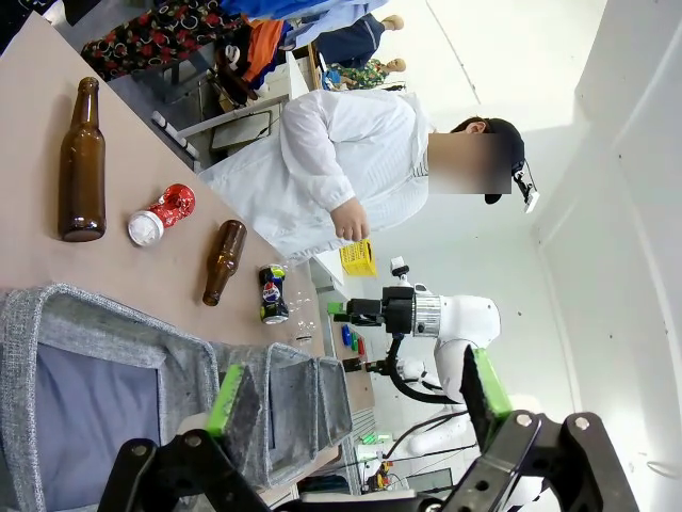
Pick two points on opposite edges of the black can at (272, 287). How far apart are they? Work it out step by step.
Physical span ≈ 13.0 cm
Opposite edges: (272, 264), (274, 323)
Apparent span = sqrt((274 - 272)^2 + (323 - 264)^2) = 59 px
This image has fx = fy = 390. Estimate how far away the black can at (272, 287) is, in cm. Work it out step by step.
Depth = focal length * physical span / apparent span = 390 * 13.0 / 59 = 85.9 cm
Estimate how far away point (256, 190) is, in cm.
92.7
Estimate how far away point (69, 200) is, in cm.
31.5
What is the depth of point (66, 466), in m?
0.256
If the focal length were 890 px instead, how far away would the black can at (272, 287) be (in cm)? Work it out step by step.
Depth = focal length * physical span / apparent span = 890 * 13.0 / 59 = 196.1 cm
